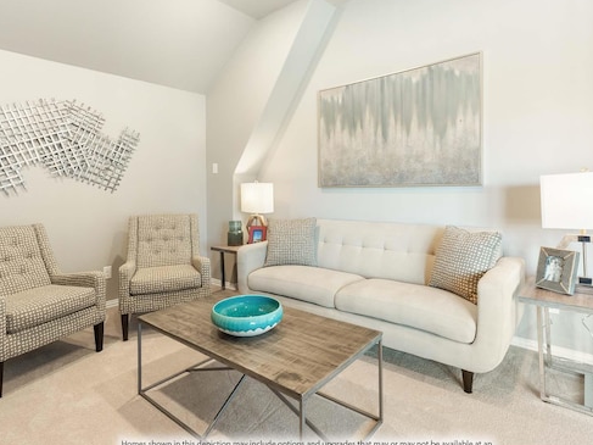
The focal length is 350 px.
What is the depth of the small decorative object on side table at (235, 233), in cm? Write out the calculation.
Edges: (235, 220), (235, 246)
Real size: about 27.1 cm
Apparent size = 246 - 220 = 26 px
Depth = focal length * real size / apparent size = 350 * 27.1 / 26 = 364.8 cm
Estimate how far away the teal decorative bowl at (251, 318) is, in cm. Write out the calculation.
Edges: (210, 315), (283, 315)
Real size: about 36.0 cm
Apparent size = 283 - 210 = 73 px
Depth = focal length * real size / apparent size = 350 * 36.0 / 73 = 172.6 cm
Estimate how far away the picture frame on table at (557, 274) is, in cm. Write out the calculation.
Edges: (562, 249), (555, 292)
Real size: about 23.8 cm
Apparent size = sqrt((562 - 555)^2 + (292 - 249)^2) = 44 px
Depth = focal length * real size / apparent size = 350 * 23.8 / 44 = 189.3 cm
